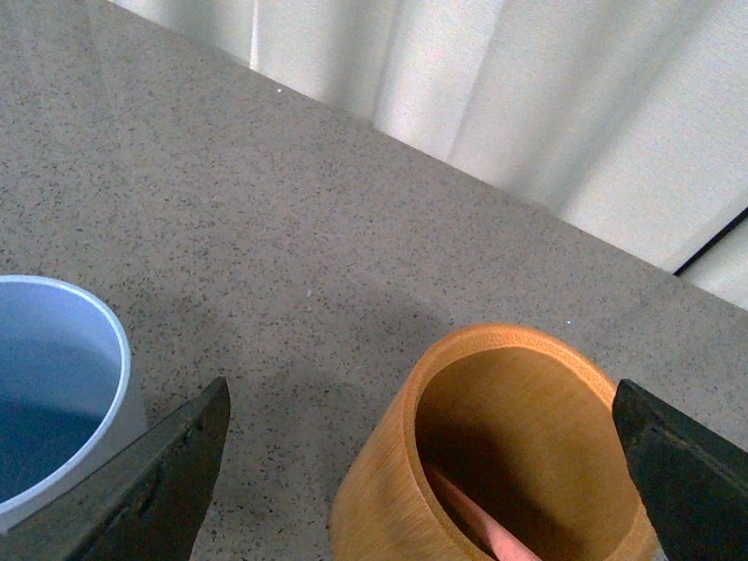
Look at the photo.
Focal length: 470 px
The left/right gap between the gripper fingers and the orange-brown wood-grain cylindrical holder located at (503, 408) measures 4.3 centimetres to the right.
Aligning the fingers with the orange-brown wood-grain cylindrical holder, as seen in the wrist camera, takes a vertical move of 6.5 centimetres down.
